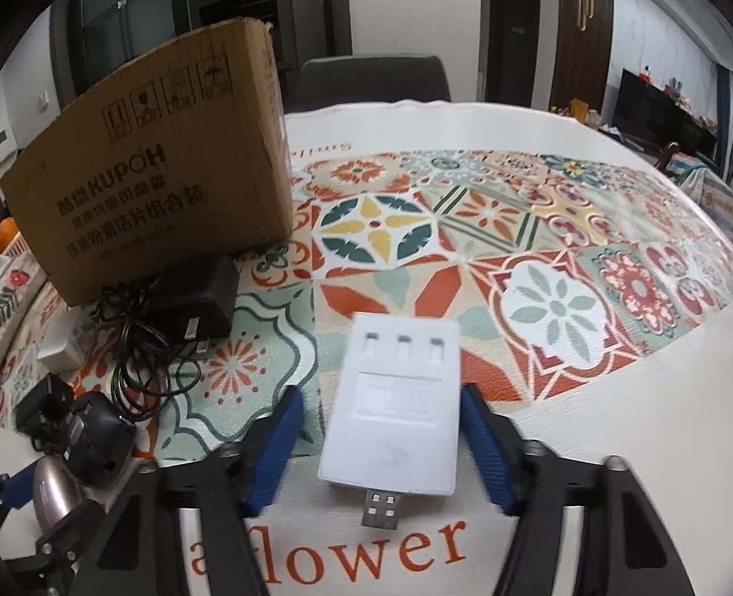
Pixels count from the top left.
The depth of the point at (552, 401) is 0.114 meters.
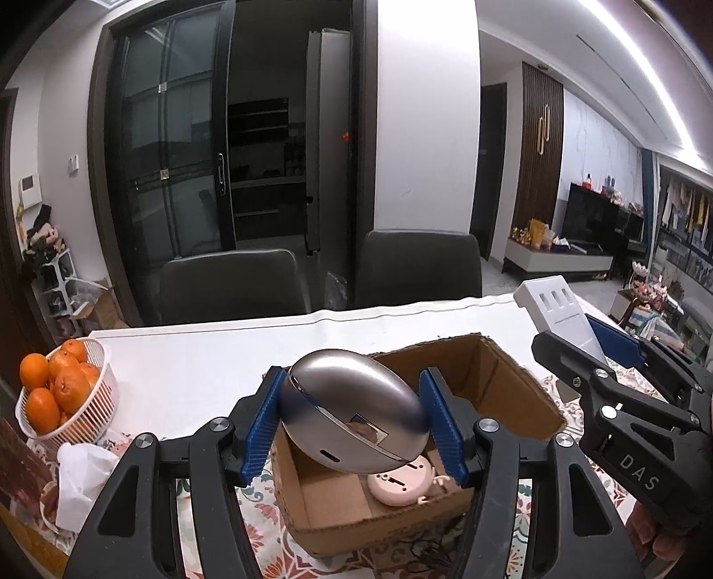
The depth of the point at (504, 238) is 2.526 meters.
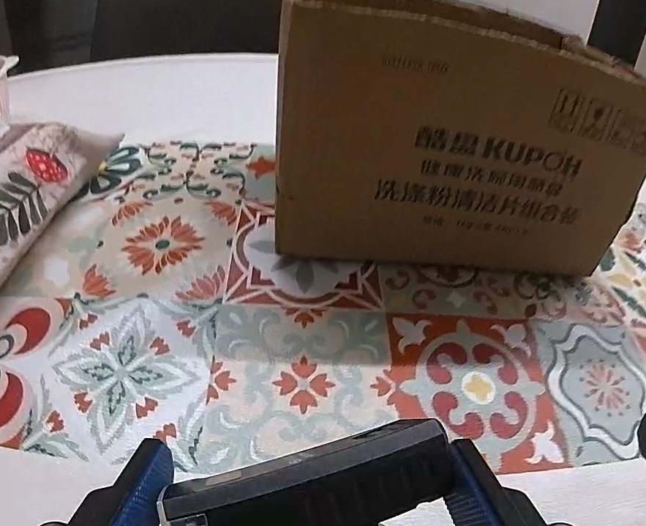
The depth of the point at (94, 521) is 0.068 meters.
